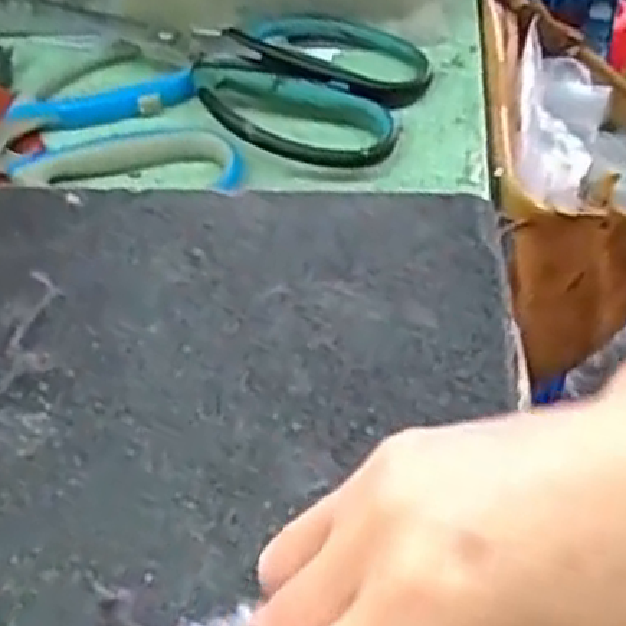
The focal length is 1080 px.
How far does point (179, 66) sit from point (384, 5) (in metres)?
0.101

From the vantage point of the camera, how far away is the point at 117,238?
15.49 inches

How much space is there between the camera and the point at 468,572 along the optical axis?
0.728ft

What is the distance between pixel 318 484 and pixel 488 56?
0.259 metres

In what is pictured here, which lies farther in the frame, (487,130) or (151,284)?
(487,130)

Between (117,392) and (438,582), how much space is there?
0.519 ft

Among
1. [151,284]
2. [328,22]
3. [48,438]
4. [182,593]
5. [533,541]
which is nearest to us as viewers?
[533,541]

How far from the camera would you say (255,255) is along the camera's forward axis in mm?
385

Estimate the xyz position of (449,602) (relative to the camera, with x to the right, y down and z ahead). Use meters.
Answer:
(0.027, 0.057, 0.221)

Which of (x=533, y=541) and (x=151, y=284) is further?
(x=151, y=284)

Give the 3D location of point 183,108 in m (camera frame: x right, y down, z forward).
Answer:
(-0.058, -0.092, 0.479)

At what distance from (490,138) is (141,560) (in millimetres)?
247

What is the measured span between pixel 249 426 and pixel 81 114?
7.87 inches

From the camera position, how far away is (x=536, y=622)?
0.734ft

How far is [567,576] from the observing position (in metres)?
0.223

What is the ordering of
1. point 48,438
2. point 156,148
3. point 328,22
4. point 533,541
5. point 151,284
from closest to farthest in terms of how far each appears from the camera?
point 533,541 < point 48,438 < point 151,284 < point 156,148 < point 328,22

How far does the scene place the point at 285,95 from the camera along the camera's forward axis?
18.35 inches

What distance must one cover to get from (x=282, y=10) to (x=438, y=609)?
0.348m

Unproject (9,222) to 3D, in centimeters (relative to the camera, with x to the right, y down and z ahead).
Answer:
(-11.5, -3.4, 40.1)

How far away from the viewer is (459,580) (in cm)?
22.1

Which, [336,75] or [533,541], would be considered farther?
[336,75]

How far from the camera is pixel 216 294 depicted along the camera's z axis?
1.230ft

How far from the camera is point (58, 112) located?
470mm
